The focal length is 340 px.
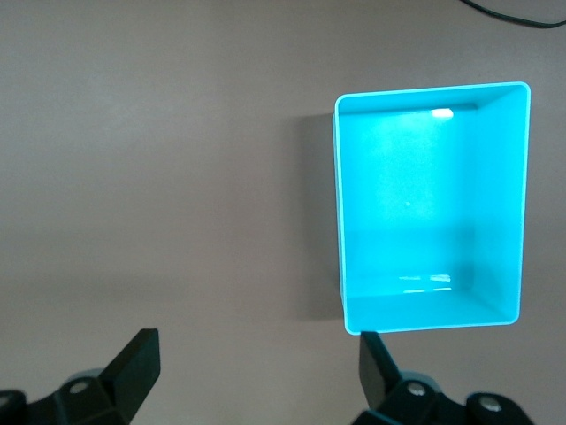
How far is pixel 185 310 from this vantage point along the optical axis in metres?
0.576

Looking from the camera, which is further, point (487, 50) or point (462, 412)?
point (487, 50)

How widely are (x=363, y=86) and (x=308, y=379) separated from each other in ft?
1.622

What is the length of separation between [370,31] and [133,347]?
1.714 feet

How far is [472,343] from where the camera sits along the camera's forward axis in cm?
58.1

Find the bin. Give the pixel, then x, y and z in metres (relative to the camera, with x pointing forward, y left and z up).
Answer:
(342, 221), at (0.457, -0.077, -0.011)

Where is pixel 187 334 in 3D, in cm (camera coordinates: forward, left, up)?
(58.3, 16.6, -20.6)

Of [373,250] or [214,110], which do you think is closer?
[214,110]

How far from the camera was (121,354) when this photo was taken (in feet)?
0.411

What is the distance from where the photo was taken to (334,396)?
601 mm

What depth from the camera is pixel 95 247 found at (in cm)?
55.8

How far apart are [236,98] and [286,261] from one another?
267 mm

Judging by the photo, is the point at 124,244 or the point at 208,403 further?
the point at 208,403

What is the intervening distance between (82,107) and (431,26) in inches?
21.19

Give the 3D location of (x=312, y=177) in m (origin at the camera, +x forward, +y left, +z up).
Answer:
(0.537, -0.043, 0.057)

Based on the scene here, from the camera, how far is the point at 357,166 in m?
0.533

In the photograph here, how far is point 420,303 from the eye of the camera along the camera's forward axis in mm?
530

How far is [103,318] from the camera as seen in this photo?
1.900ft
